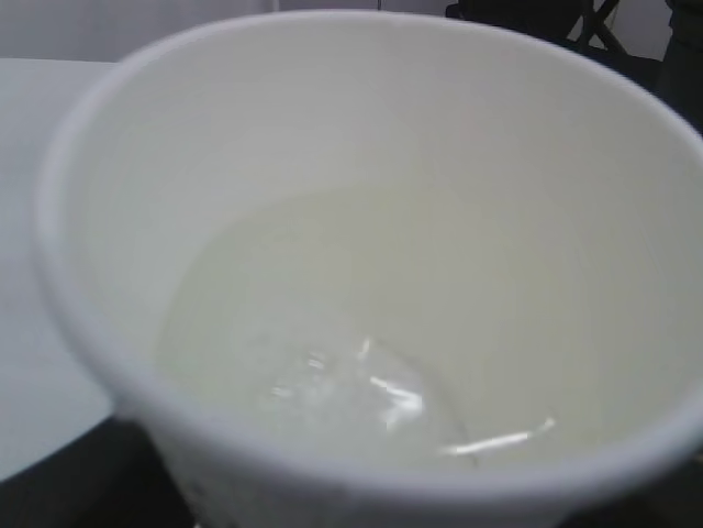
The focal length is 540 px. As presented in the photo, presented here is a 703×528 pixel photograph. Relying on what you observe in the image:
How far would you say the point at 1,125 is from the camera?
44.4 cm

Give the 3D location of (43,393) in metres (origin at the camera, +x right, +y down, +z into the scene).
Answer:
(-0.135, 0.064, 0.239)

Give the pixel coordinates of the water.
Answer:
(331, 352)

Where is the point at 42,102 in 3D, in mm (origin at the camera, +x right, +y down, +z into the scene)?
(-275, -127, 486)

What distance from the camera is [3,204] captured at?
35.2cm

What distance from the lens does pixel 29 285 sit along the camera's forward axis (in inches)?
11.54

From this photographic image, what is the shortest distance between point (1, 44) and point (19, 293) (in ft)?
1.70

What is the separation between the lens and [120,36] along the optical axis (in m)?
0.71

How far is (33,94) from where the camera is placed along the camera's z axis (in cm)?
50.0

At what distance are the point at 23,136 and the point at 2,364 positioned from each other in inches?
9.91

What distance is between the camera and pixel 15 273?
11.83 inches

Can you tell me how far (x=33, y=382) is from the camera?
0.24m

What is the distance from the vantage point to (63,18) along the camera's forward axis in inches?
26.83

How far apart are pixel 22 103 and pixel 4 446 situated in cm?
36.8

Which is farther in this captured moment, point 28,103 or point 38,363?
point 28,103

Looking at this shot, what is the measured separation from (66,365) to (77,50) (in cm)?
58.8
